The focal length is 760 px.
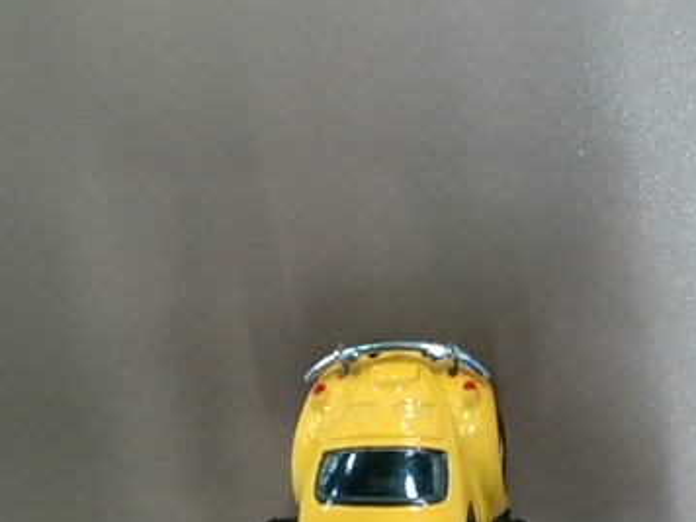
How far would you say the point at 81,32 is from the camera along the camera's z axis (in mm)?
186

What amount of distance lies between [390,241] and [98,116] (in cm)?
7.6

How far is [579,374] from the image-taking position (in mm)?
162

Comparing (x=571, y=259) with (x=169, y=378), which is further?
(x=169, y=378)

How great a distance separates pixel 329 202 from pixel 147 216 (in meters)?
0.04

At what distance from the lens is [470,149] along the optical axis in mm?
165

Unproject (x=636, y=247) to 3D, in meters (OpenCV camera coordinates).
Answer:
(0.062, -0.003, 0.157)

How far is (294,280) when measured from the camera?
0.18m

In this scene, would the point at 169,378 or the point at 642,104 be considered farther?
the point at 169,378

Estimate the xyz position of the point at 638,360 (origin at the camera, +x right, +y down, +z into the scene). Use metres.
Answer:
(0.063, 0.022, 0.158)

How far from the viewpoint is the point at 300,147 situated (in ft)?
0.57

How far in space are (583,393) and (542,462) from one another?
0.02 meters

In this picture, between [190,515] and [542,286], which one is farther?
[190,515]

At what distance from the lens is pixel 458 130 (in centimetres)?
16.6

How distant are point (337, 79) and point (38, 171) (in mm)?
77

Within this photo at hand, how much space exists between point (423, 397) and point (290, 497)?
5.3 cm

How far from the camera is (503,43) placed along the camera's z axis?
16.2cm

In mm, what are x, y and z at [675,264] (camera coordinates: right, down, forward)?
(70, 1, 155)

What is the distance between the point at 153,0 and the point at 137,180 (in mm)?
41

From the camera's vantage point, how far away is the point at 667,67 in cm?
15.3

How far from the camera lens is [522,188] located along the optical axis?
0.16 meters
